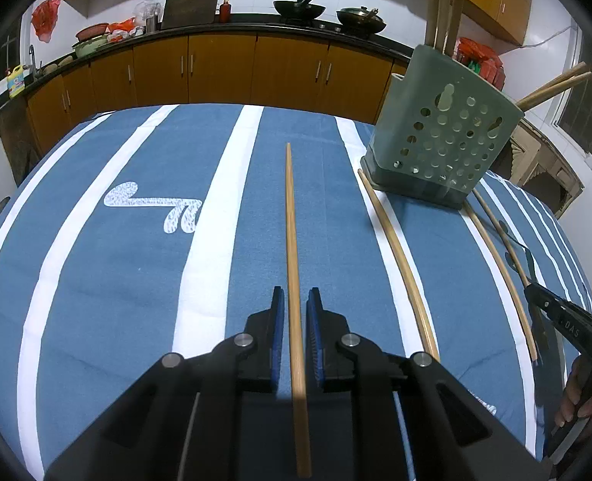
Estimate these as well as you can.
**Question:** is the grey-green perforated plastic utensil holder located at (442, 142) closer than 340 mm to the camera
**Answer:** Yep

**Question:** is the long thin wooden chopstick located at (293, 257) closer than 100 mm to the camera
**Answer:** Nope

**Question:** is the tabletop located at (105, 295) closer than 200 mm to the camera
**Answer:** Yep

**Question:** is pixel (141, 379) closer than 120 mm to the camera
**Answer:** Yep

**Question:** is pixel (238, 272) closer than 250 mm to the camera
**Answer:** Yep

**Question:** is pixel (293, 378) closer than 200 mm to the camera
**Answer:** Yep

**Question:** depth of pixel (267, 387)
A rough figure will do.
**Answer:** 62 mm

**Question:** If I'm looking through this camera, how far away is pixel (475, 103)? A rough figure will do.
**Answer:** 128 mm

